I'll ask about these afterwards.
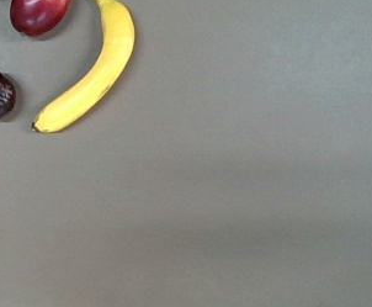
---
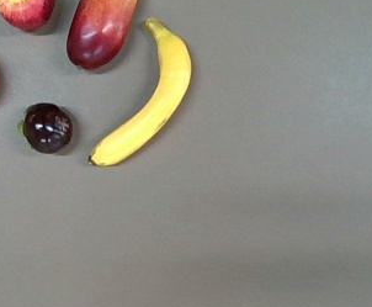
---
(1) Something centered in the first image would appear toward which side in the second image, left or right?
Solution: right
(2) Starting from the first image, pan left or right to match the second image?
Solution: left
